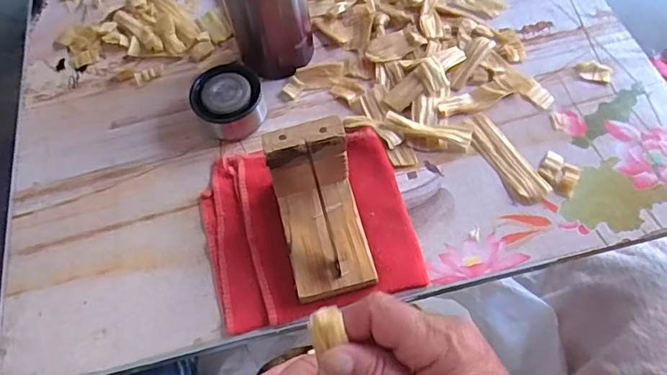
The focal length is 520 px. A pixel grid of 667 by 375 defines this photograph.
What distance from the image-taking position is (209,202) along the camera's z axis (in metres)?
0.448

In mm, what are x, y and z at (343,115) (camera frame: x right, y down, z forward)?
(10, -68, 486)

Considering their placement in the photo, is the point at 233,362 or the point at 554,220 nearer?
the point at 554,220

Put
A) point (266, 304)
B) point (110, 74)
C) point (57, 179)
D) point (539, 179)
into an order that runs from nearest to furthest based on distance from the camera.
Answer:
point (266, 304)
point (539, 179)
point (57, 179)
point (110, 74)

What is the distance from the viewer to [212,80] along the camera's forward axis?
0.472 m

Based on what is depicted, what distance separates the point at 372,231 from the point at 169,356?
18.2 centimetres

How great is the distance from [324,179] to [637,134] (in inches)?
11.16

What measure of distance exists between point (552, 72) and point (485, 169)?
0.131 m

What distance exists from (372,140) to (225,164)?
0.432ft

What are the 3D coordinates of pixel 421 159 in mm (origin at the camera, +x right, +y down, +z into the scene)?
(77, -25, 457)

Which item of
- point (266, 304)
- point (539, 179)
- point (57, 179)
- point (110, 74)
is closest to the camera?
point (266, 304)

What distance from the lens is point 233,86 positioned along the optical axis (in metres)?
0.466

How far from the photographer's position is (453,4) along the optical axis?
0.551 m

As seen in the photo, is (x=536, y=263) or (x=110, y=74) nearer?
(x=536, y=263)

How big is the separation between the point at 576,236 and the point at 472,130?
4.89 inches

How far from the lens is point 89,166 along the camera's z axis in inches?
19.18

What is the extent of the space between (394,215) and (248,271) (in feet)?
0.413

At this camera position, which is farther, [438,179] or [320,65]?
[320,65]

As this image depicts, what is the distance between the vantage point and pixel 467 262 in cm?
40.6

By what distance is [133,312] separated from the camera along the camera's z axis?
1.342 feet

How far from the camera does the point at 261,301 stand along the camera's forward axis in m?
0.398

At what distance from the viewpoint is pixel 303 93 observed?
504 mm

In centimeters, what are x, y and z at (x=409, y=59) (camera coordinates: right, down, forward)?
(7.4, -12.5, 50.7)
